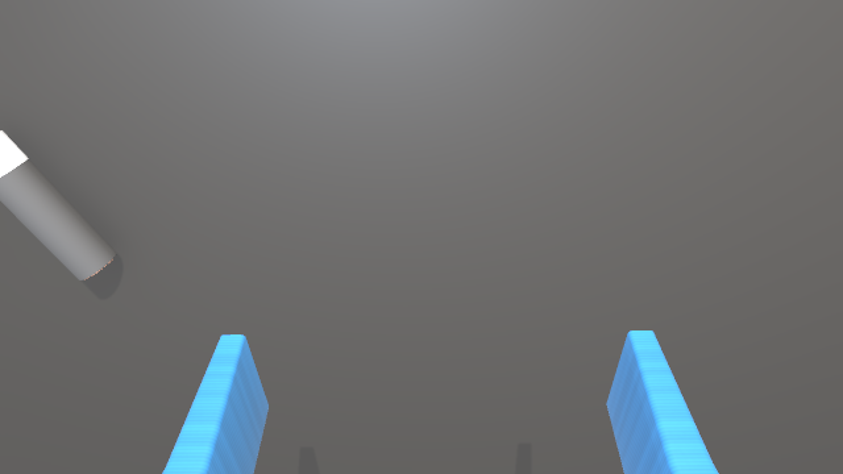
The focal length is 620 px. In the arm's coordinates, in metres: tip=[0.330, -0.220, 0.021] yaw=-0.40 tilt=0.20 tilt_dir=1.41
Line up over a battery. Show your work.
Battery: pixel (49, 213)
Spot straight below the gripper: (448, 172)
Gap right in the picture ≈ -0.122 m
Gap up in the picture ≈ -0.008 m
Picture right, in the arm's axes = (cos(yaw), sin(yaw)) = (cos(-0.40), sin(-0.40)) = (0.921, -0.389)
Picture up, in the arm's axes = (-sin(yaw), cos(yaw)) = (0.389, 0.921)
Move = gap right × picture right + gap up × picture up = -0.122 × (0.921, -0.389) + (-0.008) × (0.389, 0.921) = (-0.115, 0.040) m
Goal = tip + move = (0.330, -0.220) + (-0.115, 0.040) = (0.215, -0.180) m
Length of the move = √((-0.115)² + 0.040²) = 0.122 m
Lined up to begin with (within 0.02 m)? 0.122 ≥ 0.02, so no
